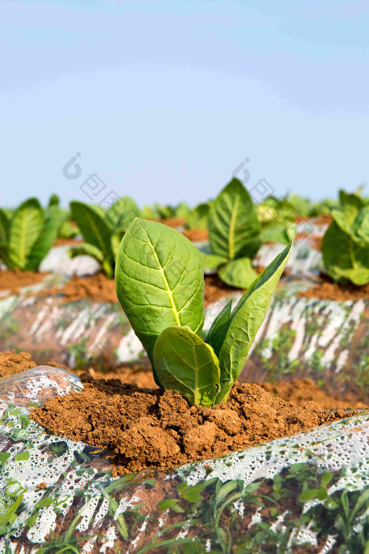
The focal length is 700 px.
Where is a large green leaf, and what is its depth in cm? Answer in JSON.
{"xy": [248, 322], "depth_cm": 79.4}
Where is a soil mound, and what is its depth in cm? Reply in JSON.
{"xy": [174, 422], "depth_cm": 77.8}
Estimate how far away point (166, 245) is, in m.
0.83
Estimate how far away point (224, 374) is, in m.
0.82
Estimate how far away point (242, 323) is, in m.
0.80
